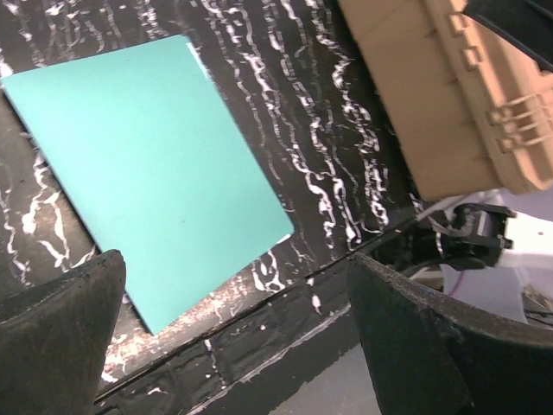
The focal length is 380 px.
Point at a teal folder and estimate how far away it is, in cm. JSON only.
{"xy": [123, 112], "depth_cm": 44.0}
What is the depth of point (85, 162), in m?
0.41
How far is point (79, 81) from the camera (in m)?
0.42
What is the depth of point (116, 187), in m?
0.42
